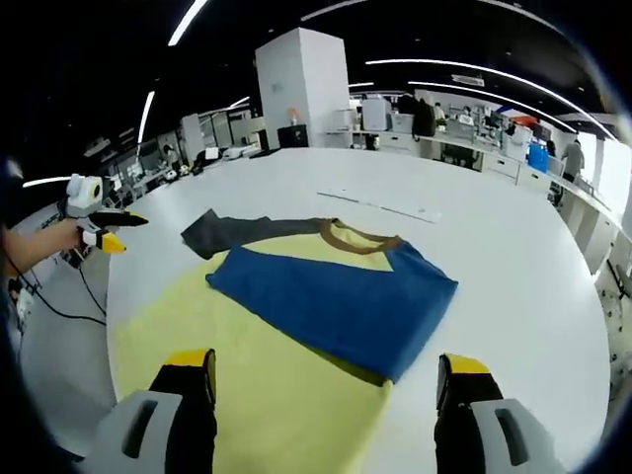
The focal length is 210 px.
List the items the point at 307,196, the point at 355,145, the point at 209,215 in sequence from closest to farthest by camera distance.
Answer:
1. the point at 209,215
2. the point at 307,196
3. the point at 355,145

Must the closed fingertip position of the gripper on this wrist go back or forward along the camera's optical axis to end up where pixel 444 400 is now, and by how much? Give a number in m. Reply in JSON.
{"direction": "back", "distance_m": 0.065}

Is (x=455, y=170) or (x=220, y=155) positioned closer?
(x=455, y=170)

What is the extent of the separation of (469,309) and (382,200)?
0.313m

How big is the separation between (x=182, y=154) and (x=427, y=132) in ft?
19.578

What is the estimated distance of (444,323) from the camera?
0.193m

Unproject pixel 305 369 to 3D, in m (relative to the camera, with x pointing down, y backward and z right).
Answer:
(0.106, -0.175, -0.017)

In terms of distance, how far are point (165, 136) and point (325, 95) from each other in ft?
15.734

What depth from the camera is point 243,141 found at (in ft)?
15.611

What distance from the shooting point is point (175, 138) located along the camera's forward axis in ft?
13.275

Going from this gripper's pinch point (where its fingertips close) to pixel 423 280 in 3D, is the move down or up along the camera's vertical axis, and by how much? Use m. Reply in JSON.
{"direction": "up", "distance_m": 0.024}

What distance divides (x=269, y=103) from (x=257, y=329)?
11.032ft

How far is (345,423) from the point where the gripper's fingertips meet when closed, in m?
0.081

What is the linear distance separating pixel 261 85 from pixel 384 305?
11.657 ft

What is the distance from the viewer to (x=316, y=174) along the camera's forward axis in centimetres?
66.5

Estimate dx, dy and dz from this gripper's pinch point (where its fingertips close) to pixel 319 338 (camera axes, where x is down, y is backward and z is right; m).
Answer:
(0.027, -0.071, -0.016)

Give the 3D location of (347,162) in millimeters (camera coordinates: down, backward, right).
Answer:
(-377, -775, 93)

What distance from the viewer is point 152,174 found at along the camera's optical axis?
353.0cm

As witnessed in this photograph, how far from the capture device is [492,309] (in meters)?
0.192

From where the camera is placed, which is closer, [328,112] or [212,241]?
[212,241]

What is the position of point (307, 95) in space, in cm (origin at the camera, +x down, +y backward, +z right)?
(-207.4, -209.6, -21.1)

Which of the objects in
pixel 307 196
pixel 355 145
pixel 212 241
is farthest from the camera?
pixel 355 145

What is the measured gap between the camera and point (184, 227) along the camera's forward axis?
0.464 m

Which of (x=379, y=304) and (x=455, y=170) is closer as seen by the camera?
(x=379, y=304)

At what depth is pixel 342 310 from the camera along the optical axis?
22.2cm

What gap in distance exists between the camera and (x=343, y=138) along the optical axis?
2.692m

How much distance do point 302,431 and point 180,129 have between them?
670.3 cm
